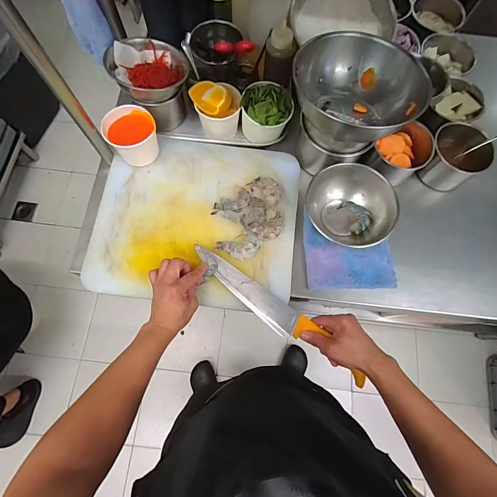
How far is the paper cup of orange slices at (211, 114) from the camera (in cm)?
62.3
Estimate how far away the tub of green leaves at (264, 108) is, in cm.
63.2
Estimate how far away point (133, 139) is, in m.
0.56
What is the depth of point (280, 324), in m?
0.52
